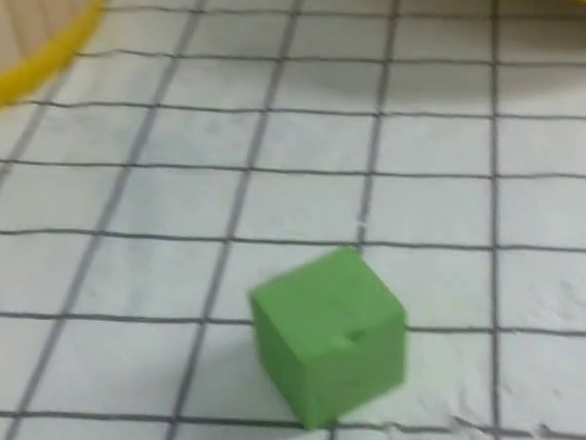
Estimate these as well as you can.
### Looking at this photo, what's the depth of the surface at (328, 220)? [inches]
14 inches.

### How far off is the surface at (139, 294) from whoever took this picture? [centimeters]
32 centimeters.

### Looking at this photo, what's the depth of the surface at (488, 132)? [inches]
15 inches.

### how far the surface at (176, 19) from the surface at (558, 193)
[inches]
8 inches.

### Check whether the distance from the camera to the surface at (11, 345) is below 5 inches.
No.

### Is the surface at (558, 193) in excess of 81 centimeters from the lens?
No.

